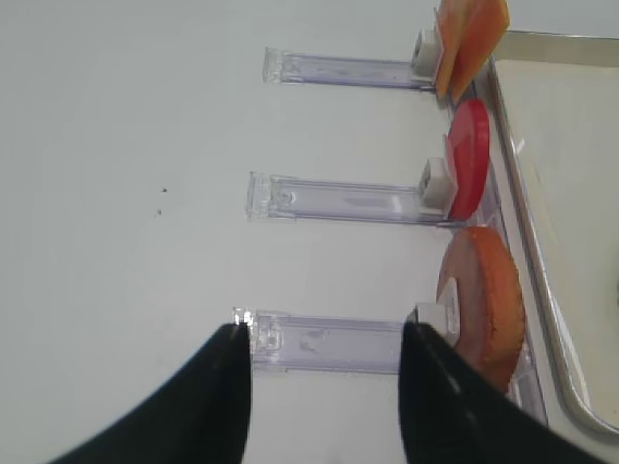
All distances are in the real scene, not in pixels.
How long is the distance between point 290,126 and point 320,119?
0.026 metres

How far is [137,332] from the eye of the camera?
0.331 metres

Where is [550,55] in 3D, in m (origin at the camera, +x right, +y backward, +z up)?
(0.211, -0.461, 0.155)

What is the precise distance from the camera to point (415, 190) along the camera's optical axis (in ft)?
1.270

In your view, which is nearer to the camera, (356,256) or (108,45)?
(356,256)

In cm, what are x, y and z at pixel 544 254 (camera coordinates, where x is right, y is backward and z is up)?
(15.4, -34.9, -1.5)

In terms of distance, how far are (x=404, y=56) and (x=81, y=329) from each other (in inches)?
13.66

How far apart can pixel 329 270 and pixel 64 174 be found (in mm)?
208

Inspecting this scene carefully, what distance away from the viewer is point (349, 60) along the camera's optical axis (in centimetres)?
47.4

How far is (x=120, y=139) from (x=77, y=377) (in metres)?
0.185

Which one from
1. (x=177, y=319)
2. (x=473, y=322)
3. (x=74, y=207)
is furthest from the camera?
(x=74, y=207)

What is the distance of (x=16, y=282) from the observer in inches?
13.76

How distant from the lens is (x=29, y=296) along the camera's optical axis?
0.344 metres

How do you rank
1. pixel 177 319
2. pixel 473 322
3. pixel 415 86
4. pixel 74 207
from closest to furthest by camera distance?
1. pixel 473 322
2. pixel 177 319
3. pixel 74 207
4. pixel 415 86

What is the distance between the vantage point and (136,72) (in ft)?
1.507

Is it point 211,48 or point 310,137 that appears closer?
point 310,137

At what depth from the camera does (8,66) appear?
0.461 meters

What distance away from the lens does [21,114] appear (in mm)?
430

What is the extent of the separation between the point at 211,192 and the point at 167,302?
0.089 m

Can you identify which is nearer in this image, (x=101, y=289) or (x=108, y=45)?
(x=101, y=289)

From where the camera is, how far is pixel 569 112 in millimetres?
430

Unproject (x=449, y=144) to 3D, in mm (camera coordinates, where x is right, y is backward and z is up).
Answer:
(95, -360, 60)

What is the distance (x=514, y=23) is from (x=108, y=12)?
38.6 cm
